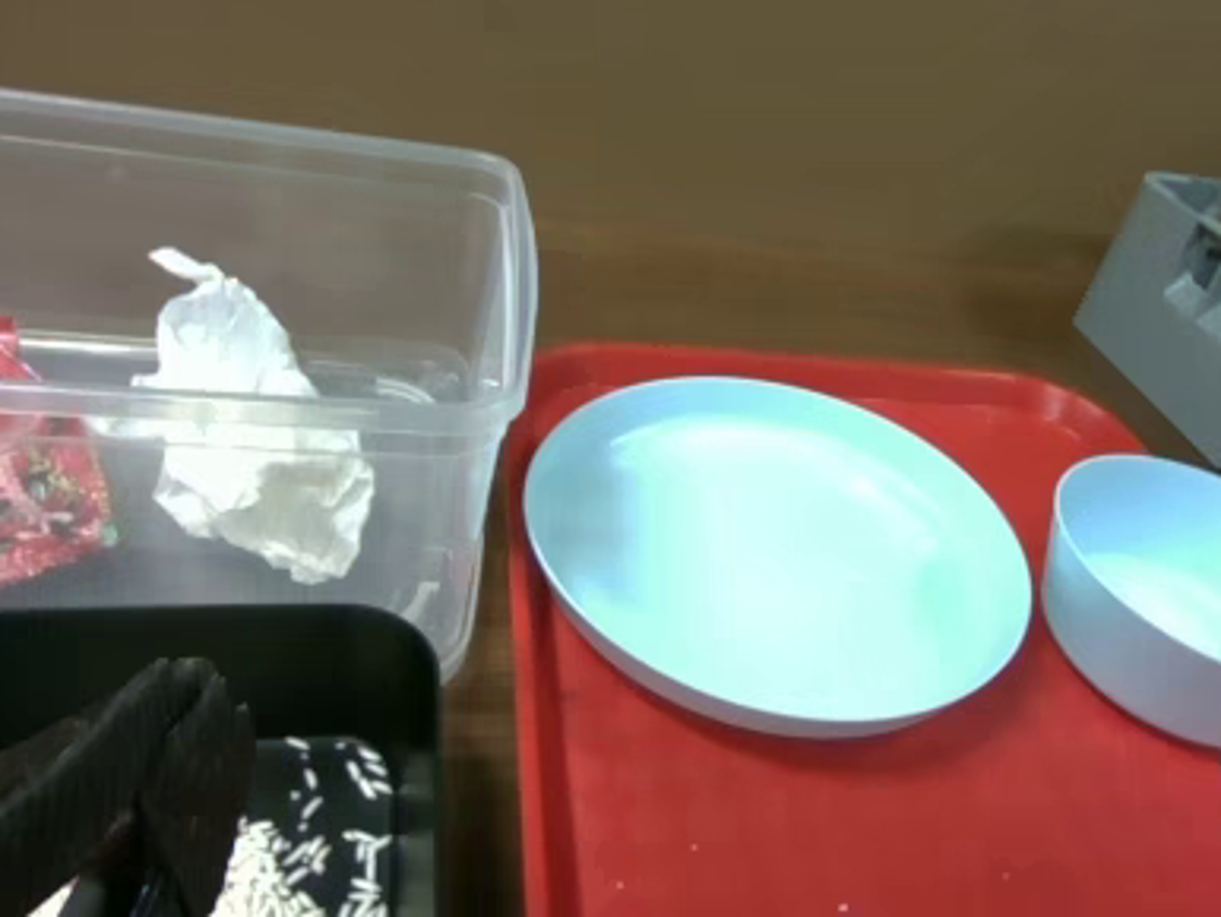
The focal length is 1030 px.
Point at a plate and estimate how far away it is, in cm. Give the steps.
Location: (782, 558)
Opposite edges: (530, 477), (1019, 640)
Apparent size = √((1019 − 530)² + (640 − 477)²) = 515 px
True size ≈ 18.1 cm
Depth = focal length × true size / apparent size = 1030 × 18.1 / 515 = 36.2 cm
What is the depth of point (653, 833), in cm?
27.6
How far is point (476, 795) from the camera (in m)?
0.279
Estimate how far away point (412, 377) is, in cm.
43.4
